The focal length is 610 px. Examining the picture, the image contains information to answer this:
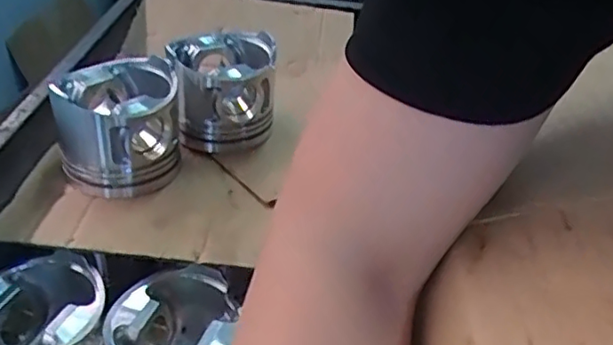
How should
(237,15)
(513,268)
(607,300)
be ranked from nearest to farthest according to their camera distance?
(607,300) < (513,268) < (237,15)

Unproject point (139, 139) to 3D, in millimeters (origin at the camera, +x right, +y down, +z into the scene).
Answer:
(-160, -32, 586)

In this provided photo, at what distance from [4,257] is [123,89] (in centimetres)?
20.1

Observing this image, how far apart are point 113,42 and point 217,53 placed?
19.4 centimetres

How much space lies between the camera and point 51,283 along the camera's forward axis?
545 millimetres

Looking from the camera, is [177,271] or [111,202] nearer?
[177,271]

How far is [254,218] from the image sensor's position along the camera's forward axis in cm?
56.5

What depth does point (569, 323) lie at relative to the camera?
0.226 metres

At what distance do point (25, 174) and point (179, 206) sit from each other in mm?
152

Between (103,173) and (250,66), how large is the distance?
21.0 cm

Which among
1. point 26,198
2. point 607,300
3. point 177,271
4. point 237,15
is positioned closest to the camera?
point 607,300

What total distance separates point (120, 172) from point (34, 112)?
126 mm

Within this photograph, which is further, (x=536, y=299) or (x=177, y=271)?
(x=177, y=271)

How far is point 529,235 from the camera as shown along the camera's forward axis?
10.53 inches

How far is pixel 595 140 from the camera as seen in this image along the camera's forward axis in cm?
30.3

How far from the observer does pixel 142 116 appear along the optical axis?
1.793ft

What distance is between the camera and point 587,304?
0.229m

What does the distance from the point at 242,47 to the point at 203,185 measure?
0.174m

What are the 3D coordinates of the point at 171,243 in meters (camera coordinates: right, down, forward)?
(-0.116, 0.061, 0.529)

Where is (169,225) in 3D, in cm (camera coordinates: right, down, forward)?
(-12.3, 4.7, 54.9)

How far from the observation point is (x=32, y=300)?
1.707 feet

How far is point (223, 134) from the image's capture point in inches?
25.02

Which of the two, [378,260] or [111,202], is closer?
[378,260]
